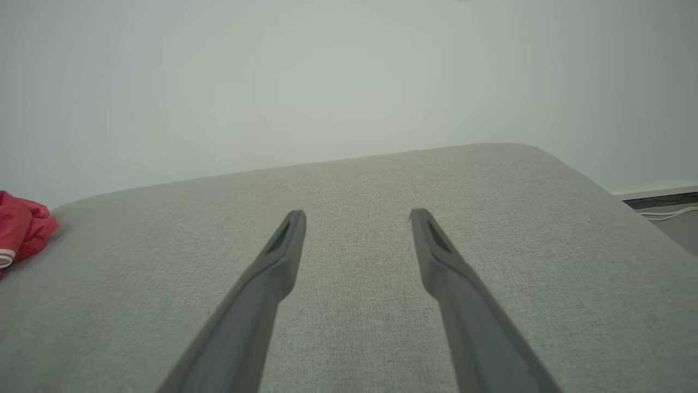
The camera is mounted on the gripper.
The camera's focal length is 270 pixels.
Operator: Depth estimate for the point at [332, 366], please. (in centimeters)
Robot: approximately 19.6 cm
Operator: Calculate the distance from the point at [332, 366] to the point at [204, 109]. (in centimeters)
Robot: approximately 60.6 cm
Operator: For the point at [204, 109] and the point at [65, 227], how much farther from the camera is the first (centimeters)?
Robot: approximately 17.9 cm
